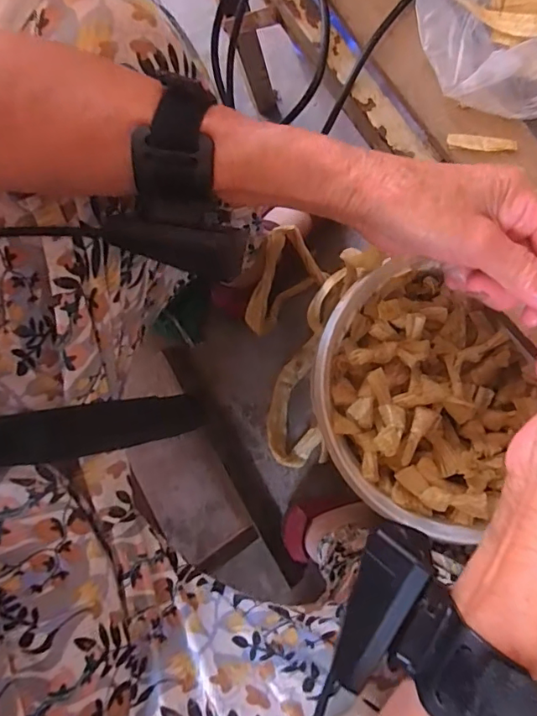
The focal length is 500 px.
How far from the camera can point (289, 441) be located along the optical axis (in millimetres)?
680

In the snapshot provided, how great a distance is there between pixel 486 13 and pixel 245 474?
0.578m

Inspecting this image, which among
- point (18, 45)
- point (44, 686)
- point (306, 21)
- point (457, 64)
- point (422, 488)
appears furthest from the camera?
point (422, 488)

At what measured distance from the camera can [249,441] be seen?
0.696 metres

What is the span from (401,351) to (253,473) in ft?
1.057

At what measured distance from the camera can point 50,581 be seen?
0.291m

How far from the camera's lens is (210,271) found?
0.919 feet

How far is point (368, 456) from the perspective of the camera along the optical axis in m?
0.444

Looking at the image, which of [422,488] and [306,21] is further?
[422,488]

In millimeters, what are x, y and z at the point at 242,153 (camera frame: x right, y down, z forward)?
(-10, -95, 223)

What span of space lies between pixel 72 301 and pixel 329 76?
226 millimetres

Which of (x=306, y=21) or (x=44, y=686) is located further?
(x=306, y=21)

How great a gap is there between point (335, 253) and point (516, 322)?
44.3cm

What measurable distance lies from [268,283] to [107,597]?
405 mm

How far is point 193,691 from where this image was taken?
0.302m

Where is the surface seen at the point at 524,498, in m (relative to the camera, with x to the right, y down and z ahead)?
(0.112, 0.059, 0.205)

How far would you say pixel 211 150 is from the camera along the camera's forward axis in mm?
228

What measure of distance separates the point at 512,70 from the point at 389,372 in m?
0.264

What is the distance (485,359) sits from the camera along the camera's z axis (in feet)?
1.485

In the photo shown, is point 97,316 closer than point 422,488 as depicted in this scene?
Yes

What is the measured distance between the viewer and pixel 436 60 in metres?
0.307

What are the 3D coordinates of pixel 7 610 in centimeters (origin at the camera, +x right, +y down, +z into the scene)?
(-11.6, 11.4, 27.2)

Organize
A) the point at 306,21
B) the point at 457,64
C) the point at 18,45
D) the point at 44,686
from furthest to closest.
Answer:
the point at 306,21 → the point at 457,64 → the point at 44,686 → the point at 18,45
